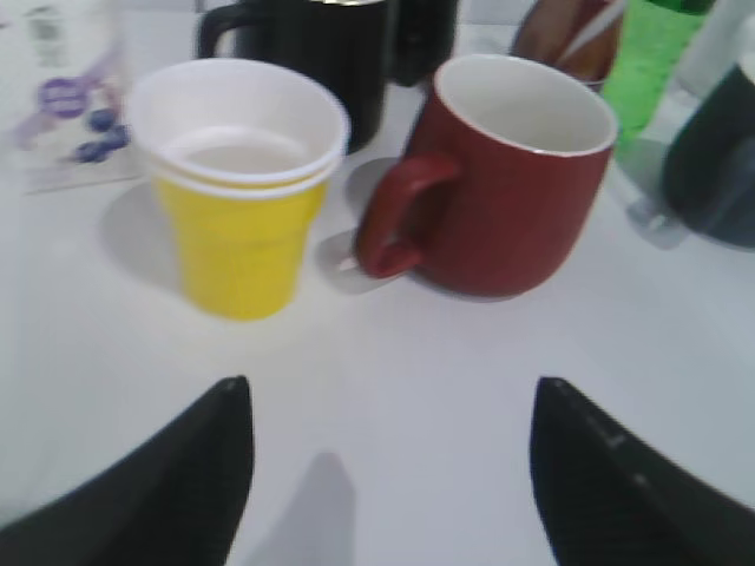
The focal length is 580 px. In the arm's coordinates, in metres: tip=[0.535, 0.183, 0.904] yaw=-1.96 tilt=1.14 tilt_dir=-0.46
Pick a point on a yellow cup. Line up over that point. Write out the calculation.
Yellow cup: at (238, 190)
Where the gripper would land: (342, 564)
Gap right in the picture ≈ -0.045 m
Gap up in the picture ≈ 0.082 m
Picture right, in the arm's axes = (cos(yaw), sin(yaw)) = (cos(-1.96), sin(-1.96)) = (-0.379, -0.925)
Picture up, in the arm's axes = (-sin(yaw), cos(yaw)) = (0.925, -0.379)
Move = gap right · picture right + gap up · picture up = -0.045 · (-0.379, -0.925) + 0.082 · (0.925, -0.379) = (0.093, 0.011) m
Target = tip + move = (0.535, 0.183) + (0.093, 0.011) = (0.628, 0.194) m
Distance to move = √(0.093² + 0.011²) = 0.094 m
Lined up before the move (within 0.02 m)? 0.094 ≥ 0.02, so no
